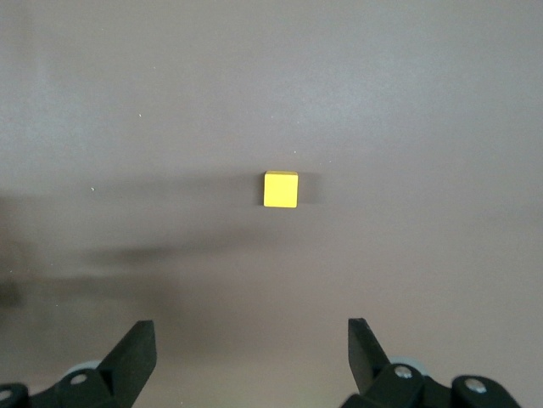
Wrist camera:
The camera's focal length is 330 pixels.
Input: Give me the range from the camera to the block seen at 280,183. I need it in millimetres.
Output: Depth: 490 mm.
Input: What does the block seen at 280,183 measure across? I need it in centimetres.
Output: The block seen at 280,183: about 5.0 cm.
